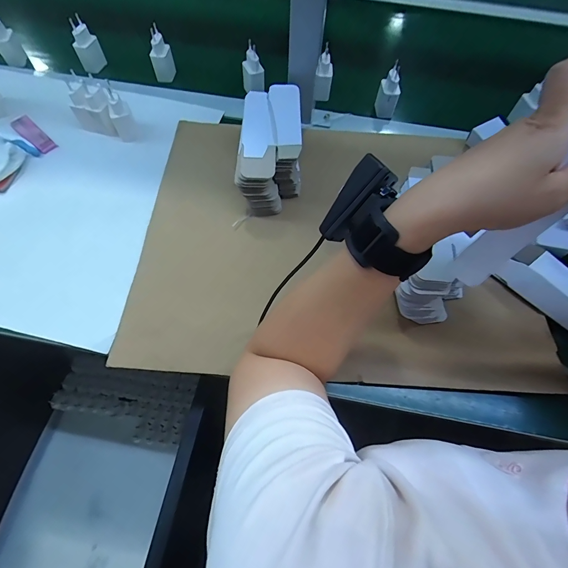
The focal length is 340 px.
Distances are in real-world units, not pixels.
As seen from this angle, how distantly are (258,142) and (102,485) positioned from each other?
737 mm

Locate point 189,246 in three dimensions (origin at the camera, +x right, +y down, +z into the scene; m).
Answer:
(-0.119, -0.048, 0.426)

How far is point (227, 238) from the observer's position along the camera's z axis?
0.432 metres

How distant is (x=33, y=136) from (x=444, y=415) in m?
0.671

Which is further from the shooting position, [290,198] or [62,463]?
[62,463]

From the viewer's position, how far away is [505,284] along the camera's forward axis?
408mm

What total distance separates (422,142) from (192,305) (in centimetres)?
43.8

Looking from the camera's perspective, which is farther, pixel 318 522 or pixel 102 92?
pixel 102 92

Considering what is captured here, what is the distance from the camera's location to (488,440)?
0.348 meters

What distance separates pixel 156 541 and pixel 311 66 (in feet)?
2.076

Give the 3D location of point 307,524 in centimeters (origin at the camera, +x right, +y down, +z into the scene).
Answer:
(0.9, 9.3, 13.1)

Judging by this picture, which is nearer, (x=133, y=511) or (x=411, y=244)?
(x=411, y=244)

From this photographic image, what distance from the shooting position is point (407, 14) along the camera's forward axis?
795mm

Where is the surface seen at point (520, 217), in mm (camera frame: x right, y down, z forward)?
(144, -40, 205)

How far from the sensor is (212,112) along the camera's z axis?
553mm

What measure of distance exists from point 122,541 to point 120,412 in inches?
9.13

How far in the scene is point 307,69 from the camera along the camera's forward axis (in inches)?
18.96

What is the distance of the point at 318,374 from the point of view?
0.283m

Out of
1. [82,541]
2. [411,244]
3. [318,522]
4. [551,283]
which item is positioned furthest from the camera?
[82,541]

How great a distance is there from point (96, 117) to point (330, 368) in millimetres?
499

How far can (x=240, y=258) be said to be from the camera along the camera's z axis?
0.426 metres

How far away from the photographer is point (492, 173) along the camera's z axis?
20.1 cm

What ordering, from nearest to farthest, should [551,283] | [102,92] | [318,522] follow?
[318,522], [551,283], [102,92]
